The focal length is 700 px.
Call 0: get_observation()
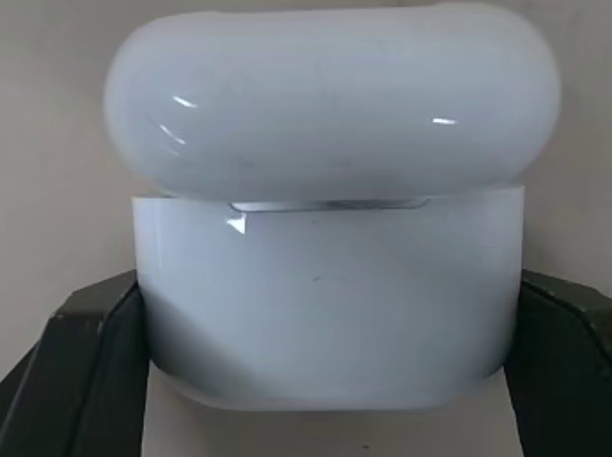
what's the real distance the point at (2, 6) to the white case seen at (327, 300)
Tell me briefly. Around 6.9 cm, point to point.
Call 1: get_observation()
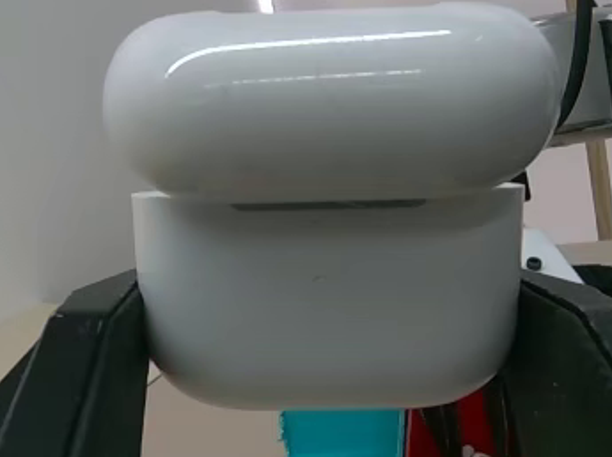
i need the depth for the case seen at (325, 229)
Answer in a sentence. The case seen at (325, 229) sits about 8.4 cm away.
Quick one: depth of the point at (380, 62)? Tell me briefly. Roughly 7.2 cm from the viewpoint.
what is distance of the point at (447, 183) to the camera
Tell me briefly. Around 7.7 cm.
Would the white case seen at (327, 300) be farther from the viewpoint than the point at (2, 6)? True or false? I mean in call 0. false
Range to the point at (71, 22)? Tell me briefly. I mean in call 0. Roughly 10.3 cm from the viewpoint.
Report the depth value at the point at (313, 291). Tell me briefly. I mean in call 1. 8.6 cm, roughly.
